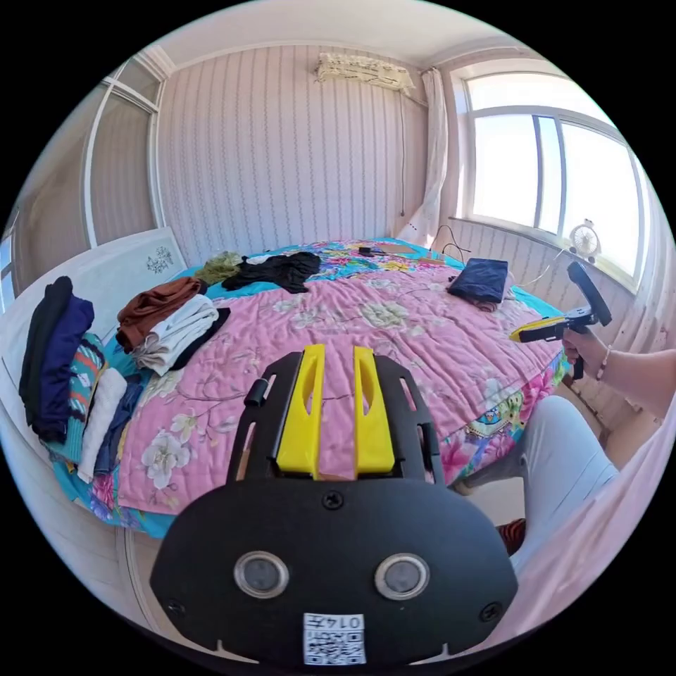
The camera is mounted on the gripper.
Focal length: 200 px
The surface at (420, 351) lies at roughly 19.9 inches from the camera.
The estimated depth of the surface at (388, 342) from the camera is 21.4 inches.
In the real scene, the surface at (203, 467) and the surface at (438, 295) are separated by 37.3 inches, point to point.
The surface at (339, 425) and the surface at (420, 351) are 11.7 inches apart.
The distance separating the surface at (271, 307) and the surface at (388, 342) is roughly 18.3 inches.
